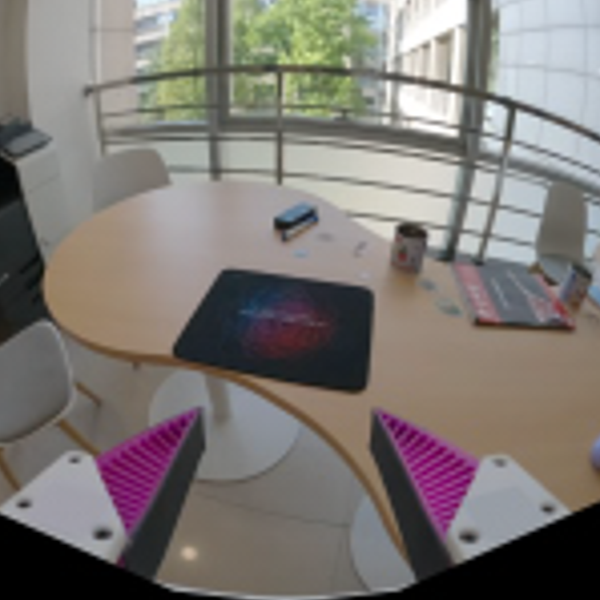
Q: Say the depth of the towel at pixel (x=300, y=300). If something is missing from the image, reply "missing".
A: missing
Q: Estimate the distance between the camera and the rounded wooden table at pixel (x=199, y=259). If something is missing from the image, reply "missing".
A: Around 73.5 cm.
Q: How far from the camera would you say the surface at (x=324, y=384) is?
A: Around 48.5 cm.
Q: Estimate the distance between the camera and the dark mouse mat at pixel (x=275, y=328). If something is missing from the image, reply "missing".
A: Around 57.2 cm.
